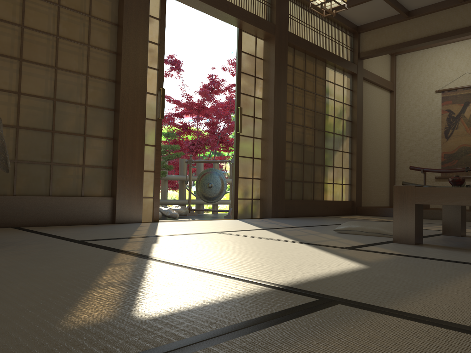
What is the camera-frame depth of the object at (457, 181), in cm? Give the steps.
Edge pixels: (448, 180), (465, 180)
Actual size across the view ≈ 11.1 cm
Size in the image = 465 - 448 = 17 px
Focal length ≈ 410 px
Depth = focal length × actual size / size in the image = 410 × 11.1 / 17 = 267.7 cm
